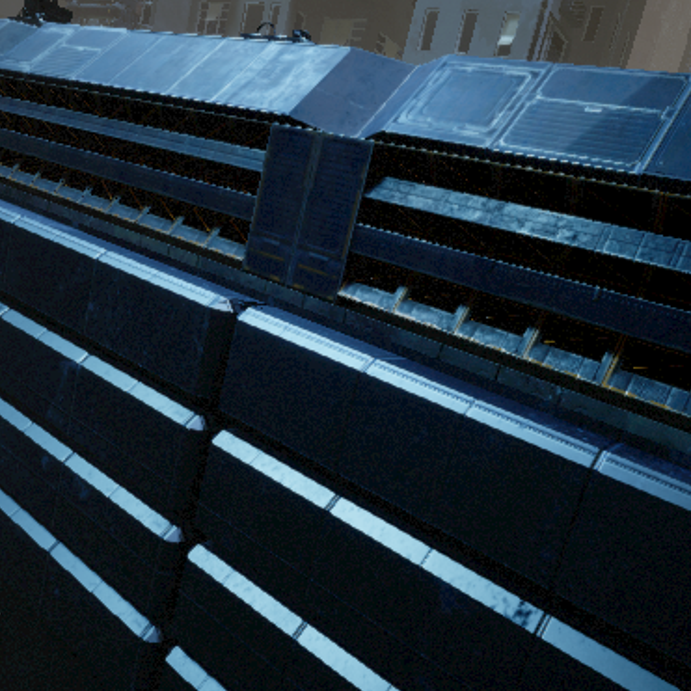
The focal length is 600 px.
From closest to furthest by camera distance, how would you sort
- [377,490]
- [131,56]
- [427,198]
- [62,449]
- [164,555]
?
[377,490], [427,198], [164,555], [62,449], [131,56]

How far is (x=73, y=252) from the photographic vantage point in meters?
5.72

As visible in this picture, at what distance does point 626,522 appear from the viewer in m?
2.66

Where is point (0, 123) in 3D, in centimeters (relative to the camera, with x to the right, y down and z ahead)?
(-406, -265, 798)

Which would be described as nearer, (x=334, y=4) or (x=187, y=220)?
(x=187, y=220)

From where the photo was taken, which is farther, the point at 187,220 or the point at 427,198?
the point at 187,220

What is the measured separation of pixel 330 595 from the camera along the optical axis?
383cm

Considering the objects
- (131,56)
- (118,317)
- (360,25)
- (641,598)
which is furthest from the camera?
(360,25)

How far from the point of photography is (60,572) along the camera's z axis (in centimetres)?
588

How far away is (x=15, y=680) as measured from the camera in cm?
688

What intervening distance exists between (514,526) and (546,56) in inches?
779

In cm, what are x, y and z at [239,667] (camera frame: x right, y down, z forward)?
(-73, 233, 436)

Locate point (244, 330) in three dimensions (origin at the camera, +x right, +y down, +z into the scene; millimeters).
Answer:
(-670, -95, 4332)

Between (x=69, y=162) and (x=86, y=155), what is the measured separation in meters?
0.31

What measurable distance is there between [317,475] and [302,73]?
130 inches

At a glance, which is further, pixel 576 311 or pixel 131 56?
pixel 131 56

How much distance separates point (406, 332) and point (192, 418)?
188 centimetres

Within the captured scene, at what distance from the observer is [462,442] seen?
3.23 m

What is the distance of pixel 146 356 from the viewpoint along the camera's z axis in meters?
5.05

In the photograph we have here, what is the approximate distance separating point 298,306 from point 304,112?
5.08ft

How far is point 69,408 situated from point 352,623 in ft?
11.2

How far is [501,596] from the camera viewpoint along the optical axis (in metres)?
3.13

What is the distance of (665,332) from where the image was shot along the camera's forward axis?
9.69 ft
